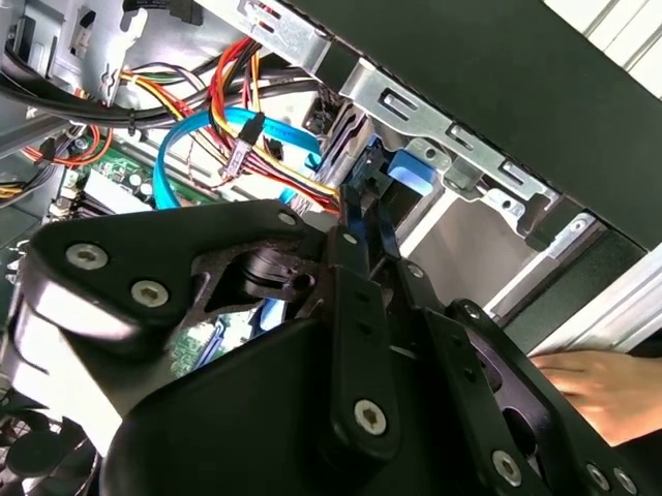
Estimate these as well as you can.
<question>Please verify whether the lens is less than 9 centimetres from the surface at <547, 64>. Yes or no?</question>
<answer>no</answer>
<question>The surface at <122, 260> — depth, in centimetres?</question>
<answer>7.3 centimetres or so.</answer>
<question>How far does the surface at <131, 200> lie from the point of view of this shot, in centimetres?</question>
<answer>Around 30.2 centimetres.</answer>
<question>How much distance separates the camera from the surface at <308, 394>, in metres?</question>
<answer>Around 0.073 metres.</answer>
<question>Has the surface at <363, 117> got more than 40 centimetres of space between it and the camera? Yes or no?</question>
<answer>no</answer>
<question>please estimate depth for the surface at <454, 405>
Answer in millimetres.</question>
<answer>Somewhere near 76 millimetres.</answer>
